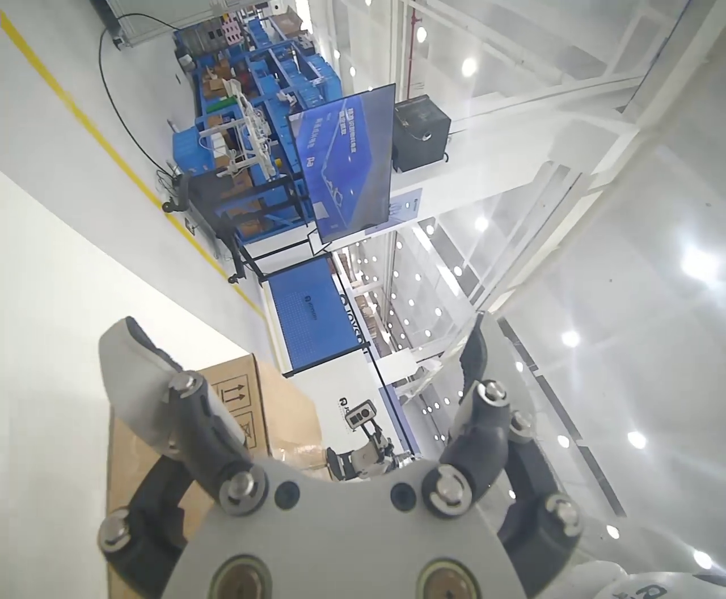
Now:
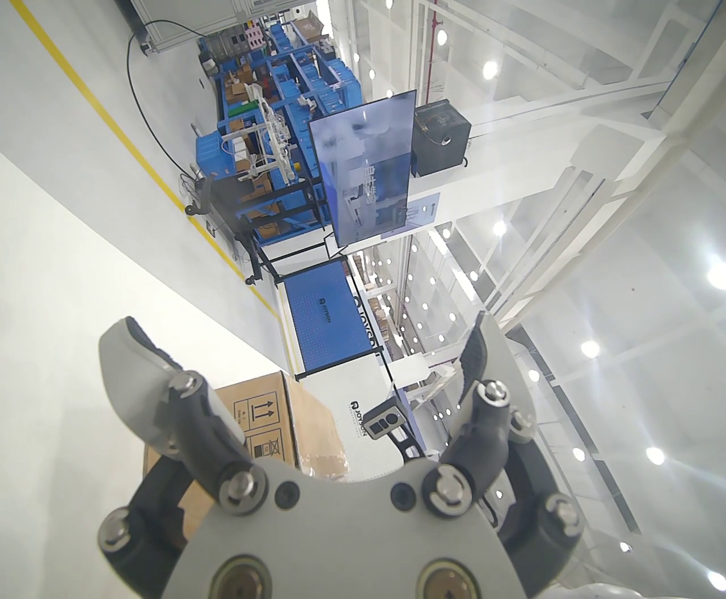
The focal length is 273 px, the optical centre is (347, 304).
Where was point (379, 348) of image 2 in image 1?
[366, 344]
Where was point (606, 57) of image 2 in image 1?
[581, 52]
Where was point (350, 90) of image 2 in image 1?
[330, 85]
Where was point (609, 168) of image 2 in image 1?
[585, 162]
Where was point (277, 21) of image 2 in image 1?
[255, 17]
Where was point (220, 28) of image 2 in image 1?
[196, 21]
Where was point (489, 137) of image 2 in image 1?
[468, 132]
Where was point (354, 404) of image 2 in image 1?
[342, 400]
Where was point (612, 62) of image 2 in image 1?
[588, 58]
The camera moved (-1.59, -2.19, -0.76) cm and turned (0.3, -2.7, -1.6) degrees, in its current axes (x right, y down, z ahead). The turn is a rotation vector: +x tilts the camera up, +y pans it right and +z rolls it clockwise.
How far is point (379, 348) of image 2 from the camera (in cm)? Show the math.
Match in image 1: (366, 344)
Lens distortion: small
Corrected for the turn = (366, 344) rotated by (-0.3, 2.7, 1.6) degrees = (378, 346)
Disparity in y = 346 - 348 = -2 px, too small to triangulate
Depth ≈ 340.2 cm
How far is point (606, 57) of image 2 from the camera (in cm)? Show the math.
Match in image 1: (581, 52)
Lens distortion: too large to triangulate
Depth ≈ 303.6 cm
